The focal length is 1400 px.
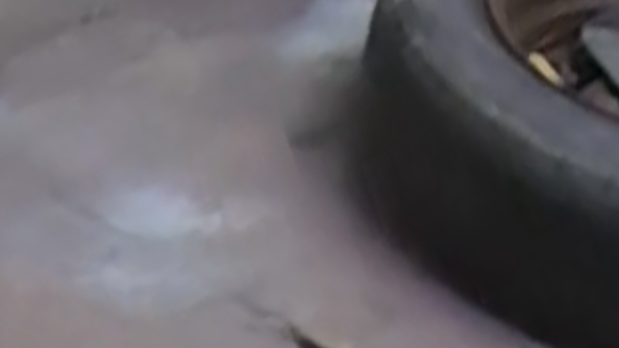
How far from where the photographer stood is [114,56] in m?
1.375

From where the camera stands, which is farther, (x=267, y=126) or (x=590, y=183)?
(x=267, y=126)

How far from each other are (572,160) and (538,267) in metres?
0.095

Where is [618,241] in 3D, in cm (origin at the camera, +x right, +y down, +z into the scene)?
(23.9, 5.2, 107.5)

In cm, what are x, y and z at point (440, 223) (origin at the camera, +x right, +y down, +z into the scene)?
(11.1, 4.2, 117.5)

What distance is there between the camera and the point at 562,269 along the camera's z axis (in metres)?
1.107

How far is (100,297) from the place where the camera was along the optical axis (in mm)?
1131

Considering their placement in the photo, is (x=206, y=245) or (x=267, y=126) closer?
(x=206, y=245)

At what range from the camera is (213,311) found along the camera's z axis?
1.126m

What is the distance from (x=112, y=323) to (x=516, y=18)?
1.666 ft

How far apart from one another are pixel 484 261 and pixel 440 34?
0.206 m

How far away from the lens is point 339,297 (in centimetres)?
115.7

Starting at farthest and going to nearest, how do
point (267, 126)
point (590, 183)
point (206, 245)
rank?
point (267, 126) → point (206, 245) → point (590, 183)

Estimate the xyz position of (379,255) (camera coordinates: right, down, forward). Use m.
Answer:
(0.059, 0.069, 1.186)

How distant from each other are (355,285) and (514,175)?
16.7 cm

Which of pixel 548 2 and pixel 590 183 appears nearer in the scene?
pixel 590 183

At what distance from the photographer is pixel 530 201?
1096mm

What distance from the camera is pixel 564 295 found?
1.123m

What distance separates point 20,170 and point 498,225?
43.5 centimetres

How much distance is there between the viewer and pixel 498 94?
1103 mm

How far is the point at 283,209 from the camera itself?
48.49 inches

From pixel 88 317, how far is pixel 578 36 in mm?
612

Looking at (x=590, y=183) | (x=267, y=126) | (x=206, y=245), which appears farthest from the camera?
(x=267, y=126)
